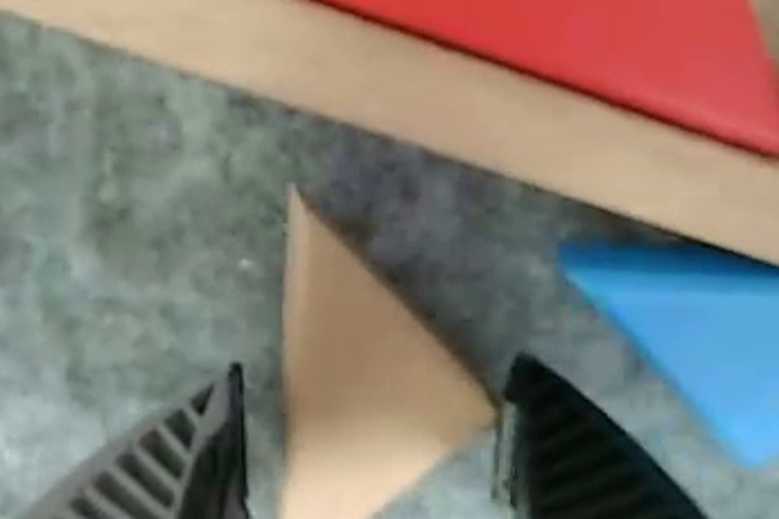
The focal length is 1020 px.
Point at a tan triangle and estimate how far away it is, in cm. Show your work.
Location: (357, 407)
Edges: (282, 387), (485, 393)
Apparent size = sqrt((485 - 282)**2 + (393 - 387)**2) = 203 px
Real size ~ 2.3 cm
Depth = focal length * real size / apparent size = 1020 * 2.3 / 203 = 11.6 cm
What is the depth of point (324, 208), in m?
0.11
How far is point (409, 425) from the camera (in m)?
0.12
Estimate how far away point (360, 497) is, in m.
0.12
